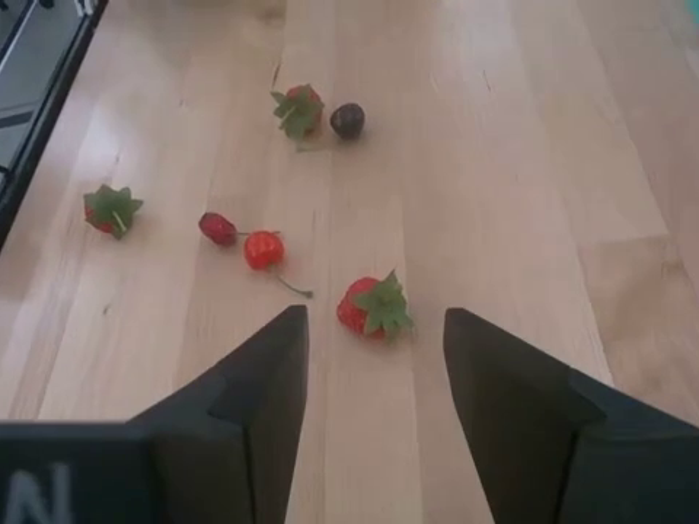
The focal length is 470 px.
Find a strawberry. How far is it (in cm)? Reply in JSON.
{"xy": [372, 306], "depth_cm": 24.2}
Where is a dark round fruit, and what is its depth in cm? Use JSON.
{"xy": [345, 121], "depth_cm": 32.6}
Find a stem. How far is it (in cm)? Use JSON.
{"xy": [307, 293], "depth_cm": 28.6}
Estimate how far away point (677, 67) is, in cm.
29.7
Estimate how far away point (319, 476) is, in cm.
23.3
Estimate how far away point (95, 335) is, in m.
0.312
